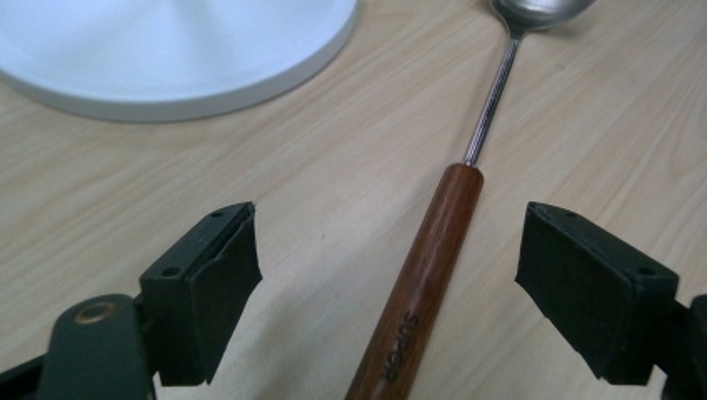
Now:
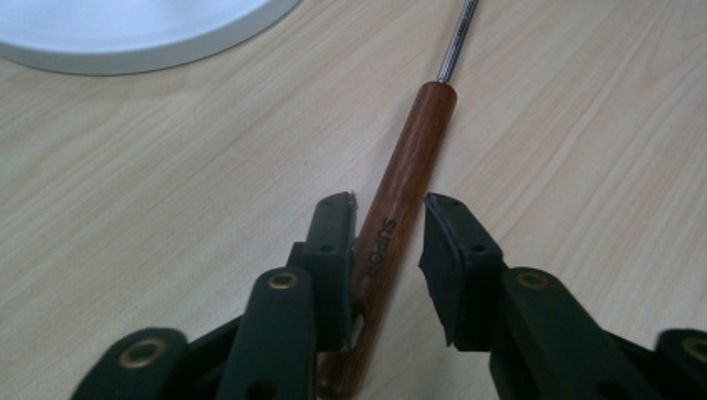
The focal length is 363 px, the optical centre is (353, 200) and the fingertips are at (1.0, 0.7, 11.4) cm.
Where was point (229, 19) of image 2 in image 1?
[259, 77]
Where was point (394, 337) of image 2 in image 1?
out of view
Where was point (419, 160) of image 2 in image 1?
[444, 249]
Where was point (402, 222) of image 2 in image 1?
[425, 318]
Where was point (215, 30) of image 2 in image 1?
[244, 87]
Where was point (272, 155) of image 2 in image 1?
[289, 224]
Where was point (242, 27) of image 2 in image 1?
[270, 85]
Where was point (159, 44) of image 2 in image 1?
[185, 97]
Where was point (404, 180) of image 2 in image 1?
[428, 270]
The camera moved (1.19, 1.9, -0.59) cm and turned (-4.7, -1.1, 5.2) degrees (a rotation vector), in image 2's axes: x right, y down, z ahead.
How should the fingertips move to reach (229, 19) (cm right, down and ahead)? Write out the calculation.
In image 1: (259, 77)
Lens distortion: small
Without the rotation = (259, 77) rotated by (4.7, 1.1, -5.2) degrees = (251, 53)
Parallax in y = 53 - 19 = 34 px
Pixels from centre = 53 - 200 = -147 px
Depth = (focal length * move down - pixels from centre * move ahead) / parallax = (363 * 1.9 - (-147) * (-0.59)) / 34 = (689.7 - 86.73) / 34 = 602.97 / 34 = 17.7 cm
Right of the camera = (x - centre x) * depth / focal length = (229 - 353) * 17.7 / 363 = -6.0 cm
Down from the camera = (y - centre y) * depth / focal length = (19 - 200) * 17.7 / 363 = -8.8 cm
Offset = (right, down, depth) - fingertips = (-6.0, -8.8, 17.7) - (1.0, 0.7, 11.4) = (-7.0, -9.5, 6.3) cm
Between the fingers? no
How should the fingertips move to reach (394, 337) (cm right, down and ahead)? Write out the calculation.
In image 1: out of view, so can't triangulate
Depth ~ 12.7 cm
Right of the camera = (x - centre x) * depth / focal length = (394 - 353) * 12.7 / 363 = 1.4 cm
Down from the camera = (y - centre y) * depth / focal length = (337 - 200) * 12.7 / 363 = 4.8 cm
Offset = (right, down, depth) - fingertips = (1.4, 4.8, 12.7) - (1.0, 0.7, 11.4) = (0.4, 4.1, 1.3) cm
Between the fingers? no
